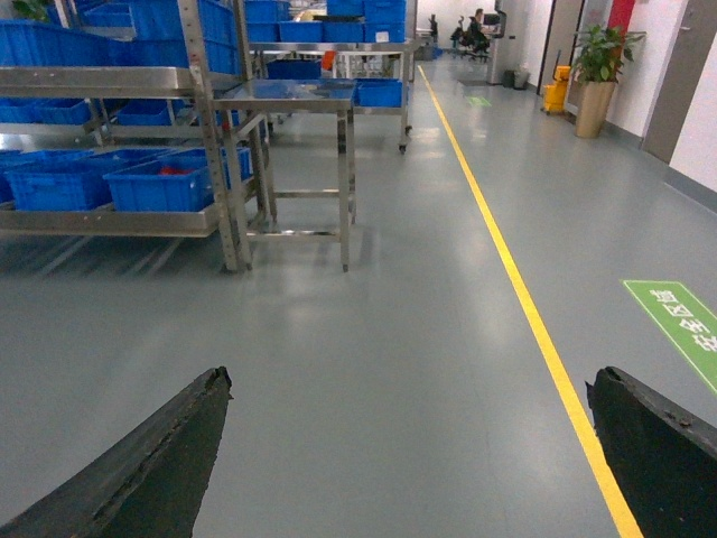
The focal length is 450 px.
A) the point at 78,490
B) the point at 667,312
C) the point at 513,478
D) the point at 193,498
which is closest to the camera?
the point at 78,490

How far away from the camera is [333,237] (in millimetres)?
2056

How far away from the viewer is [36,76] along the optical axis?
5.174 feet

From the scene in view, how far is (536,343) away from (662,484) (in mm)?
1725

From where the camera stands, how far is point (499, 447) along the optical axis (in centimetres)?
128.5

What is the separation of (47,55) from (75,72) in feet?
0.648

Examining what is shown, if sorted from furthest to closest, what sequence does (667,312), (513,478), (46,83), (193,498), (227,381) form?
(667,312)
(46,83)
(513,478)
(227,381)
(193,498)

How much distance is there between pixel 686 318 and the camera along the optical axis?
184.3 centimetres

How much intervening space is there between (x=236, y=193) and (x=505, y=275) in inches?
50.77

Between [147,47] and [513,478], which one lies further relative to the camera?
[147,47]

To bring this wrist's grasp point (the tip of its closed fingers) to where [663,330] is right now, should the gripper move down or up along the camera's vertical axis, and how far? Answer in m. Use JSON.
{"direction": "down", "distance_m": 0.181}

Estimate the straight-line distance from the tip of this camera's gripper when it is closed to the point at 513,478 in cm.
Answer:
127.4

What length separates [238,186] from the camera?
6.425 ft

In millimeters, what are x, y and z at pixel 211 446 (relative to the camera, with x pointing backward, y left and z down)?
(-91, 31, 34)

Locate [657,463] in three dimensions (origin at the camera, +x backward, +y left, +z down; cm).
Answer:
(-8.2, -5.3, 3.4)

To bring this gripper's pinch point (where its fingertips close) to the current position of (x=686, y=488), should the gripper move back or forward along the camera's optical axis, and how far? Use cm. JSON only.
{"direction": "back", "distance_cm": 2.6}

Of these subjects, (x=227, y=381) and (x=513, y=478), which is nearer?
(x=227, y=381)

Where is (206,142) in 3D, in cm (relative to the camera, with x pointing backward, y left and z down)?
(-178.6, 63.5, -54.1)

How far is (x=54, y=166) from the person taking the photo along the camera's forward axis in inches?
84.63

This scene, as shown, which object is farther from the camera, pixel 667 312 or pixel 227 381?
pixel 667 312

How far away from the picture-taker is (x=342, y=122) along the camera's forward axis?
1792mm

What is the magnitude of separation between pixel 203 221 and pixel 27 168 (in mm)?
870

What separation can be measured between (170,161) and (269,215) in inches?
24.87

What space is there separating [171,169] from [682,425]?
2425mm

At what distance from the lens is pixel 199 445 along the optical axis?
85 millimetres

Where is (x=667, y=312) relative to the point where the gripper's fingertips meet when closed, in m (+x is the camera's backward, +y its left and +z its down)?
(-1.781, -1.256, 0.118)

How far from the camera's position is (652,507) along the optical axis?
8.3 centimetres
